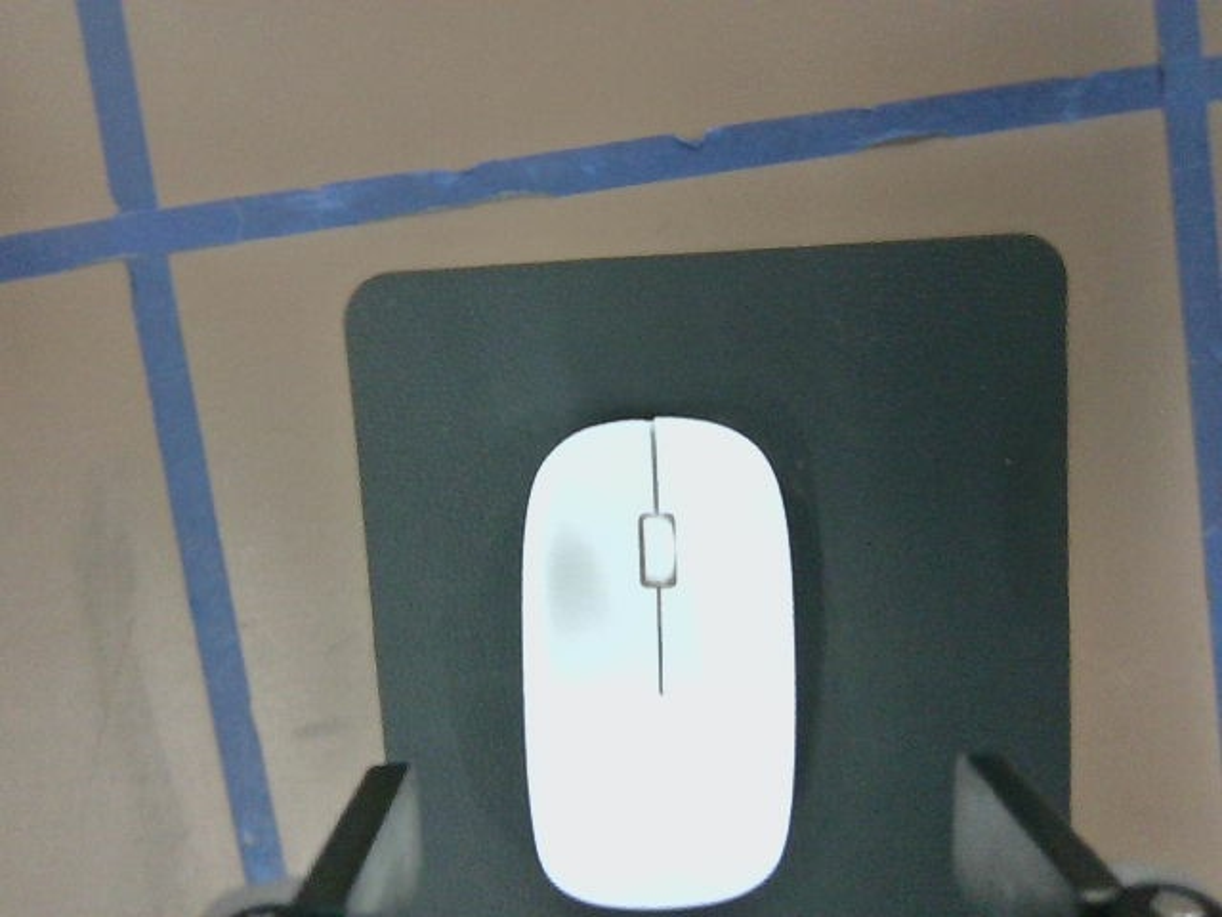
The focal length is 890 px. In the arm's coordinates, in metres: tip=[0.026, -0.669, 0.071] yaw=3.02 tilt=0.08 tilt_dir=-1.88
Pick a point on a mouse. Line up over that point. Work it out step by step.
Mouse: at (655, 533)
Where the gripper would land: (664, 700)
Offset right in the picture: about -0.002 m
Offset up in the picture: about 0.039 m
Picture right, in the arm's axes = (cos(yaw), sin(yaw)) = (cos(3.02), sin(3.02)) = (-0.993, 0.121)
Picture up, in the arm's axes = (-sin(yaw), cos(yaw)) = (-0.121, -0.993)
Move = offset right * picture right + offset up * picture up = -0.002 * (-0.993, 0.121) + 0.039 * (-0.121, -0.993) = (-0.003, -0.039) m
Target = tip + move = (0.026, -0.669) + (-0.003, -0.039) = (0.023, -0.708) m
Distance to move = sqrt((-0.003)^2 + (-0.039)^2) = 0.039 m
Already lined up (within 0.02 m)? 0.039 >= 0.02, so no
